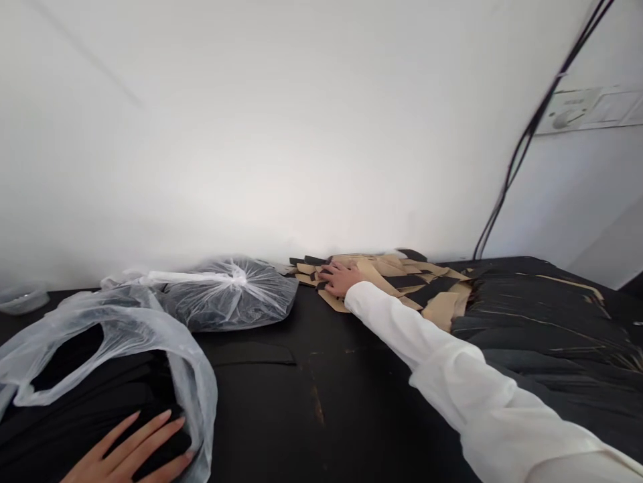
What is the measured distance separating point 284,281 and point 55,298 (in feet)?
2.398

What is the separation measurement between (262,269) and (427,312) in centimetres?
37.0

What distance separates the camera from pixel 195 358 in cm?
30.0

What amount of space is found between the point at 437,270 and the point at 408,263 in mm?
76

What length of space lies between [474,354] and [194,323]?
439mm

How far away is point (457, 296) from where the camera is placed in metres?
0.557

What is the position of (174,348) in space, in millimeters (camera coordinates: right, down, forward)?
(-242, 237, 305)

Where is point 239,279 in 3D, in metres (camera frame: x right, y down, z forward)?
(-0.178, 0.109, 0.432)

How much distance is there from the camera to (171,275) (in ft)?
1.074

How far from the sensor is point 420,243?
72.4cm

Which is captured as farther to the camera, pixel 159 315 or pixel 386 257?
pixel 386 257

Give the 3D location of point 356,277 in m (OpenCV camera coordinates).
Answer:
(0.074, 0.116, 0.548)

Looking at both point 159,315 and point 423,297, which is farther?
point 423,297

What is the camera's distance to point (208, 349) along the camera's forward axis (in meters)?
0.386

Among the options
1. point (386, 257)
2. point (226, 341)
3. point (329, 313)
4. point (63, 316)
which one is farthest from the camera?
point (386, 257)

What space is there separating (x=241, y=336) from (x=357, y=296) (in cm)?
26.6

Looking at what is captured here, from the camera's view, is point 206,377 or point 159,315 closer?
point 206,377

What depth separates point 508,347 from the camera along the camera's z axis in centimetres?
45.1

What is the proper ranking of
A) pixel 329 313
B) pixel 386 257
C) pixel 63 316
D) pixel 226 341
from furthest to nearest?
pixel 386 257
pixel 329 313
pixel 226 341
pixel 63 316

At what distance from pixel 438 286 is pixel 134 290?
0.705m

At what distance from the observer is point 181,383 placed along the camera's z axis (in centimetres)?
29.0

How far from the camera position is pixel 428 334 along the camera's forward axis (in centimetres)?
31.8

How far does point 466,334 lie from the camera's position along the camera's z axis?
0.471m
